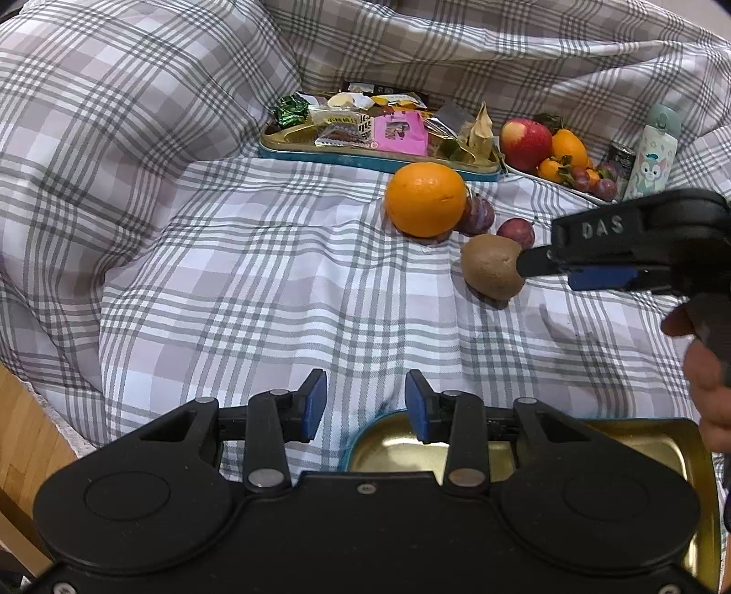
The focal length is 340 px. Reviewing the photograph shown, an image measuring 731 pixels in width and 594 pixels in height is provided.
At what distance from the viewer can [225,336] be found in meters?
0.223

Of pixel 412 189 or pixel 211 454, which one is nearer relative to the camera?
pixel 211 454

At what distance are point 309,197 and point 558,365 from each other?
0.920 feet

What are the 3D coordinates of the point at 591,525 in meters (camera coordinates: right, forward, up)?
(0.039, 0.040, -0.040)

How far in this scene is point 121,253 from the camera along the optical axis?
10.61 inches

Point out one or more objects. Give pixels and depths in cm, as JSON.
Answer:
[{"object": "kiwi", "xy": [490, 270], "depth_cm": 24.0}]

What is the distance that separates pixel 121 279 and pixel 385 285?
238mm

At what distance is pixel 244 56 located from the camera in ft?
1.147

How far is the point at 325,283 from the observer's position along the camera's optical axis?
25.2 centimetres

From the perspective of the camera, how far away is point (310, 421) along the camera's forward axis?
0.103m

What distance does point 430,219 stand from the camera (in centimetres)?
27.8

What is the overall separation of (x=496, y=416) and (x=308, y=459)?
0.139m

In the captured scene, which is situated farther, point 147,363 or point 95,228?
point 95,228

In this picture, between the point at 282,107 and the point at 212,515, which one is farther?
the point at 282,107

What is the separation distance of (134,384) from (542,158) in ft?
1.705

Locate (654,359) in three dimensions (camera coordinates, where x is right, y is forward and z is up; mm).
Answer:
(271, 234, -59)

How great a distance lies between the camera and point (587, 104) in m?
0.391

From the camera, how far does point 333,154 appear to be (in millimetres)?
366
